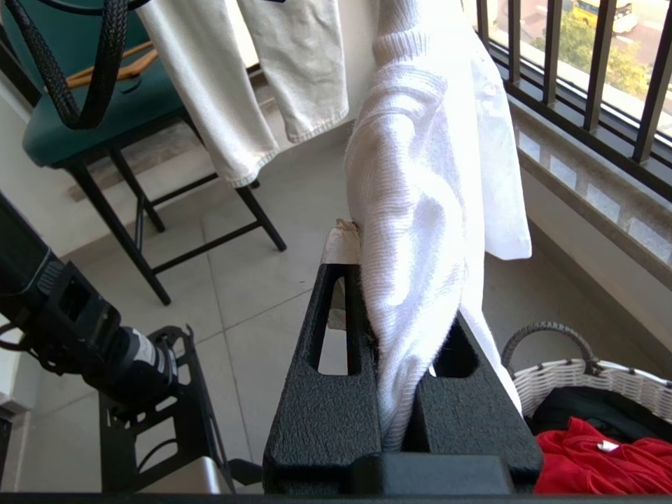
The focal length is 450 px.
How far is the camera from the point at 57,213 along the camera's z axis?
1701 millimetres

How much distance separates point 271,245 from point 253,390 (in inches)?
20.79

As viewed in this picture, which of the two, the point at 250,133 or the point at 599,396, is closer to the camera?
the point at 599,396

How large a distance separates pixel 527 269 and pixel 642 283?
31.2 centimetres

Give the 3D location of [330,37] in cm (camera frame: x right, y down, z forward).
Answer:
(-1.1, -45.5, 96.1)

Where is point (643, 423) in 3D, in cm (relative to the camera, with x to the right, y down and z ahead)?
(41.2, 23.0, 60.0)

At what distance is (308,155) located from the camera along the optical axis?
183.4cm

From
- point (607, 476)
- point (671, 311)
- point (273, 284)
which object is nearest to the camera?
point (607, 476)

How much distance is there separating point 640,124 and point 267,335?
0.99m

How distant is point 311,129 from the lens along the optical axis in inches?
42.34

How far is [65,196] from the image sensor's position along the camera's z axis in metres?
1.70

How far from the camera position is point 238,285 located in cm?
144.1

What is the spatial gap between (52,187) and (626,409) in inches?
72.31

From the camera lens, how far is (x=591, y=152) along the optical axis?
96.9 cm

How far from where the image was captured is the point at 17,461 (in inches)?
48.83

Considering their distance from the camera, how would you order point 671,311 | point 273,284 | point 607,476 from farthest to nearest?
point 273,284 → point 671,311 → point 607,476

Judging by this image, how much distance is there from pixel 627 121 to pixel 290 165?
1194mm

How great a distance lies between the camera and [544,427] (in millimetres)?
620

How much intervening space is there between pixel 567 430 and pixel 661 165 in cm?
55.6

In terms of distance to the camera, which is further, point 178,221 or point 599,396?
point 178,221

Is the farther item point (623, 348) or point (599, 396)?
point (623, 348)

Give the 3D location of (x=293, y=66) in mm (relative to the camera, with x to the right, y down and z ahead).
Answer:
(-89, -394, 960)

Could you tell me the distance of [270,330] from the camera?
50.28 inches
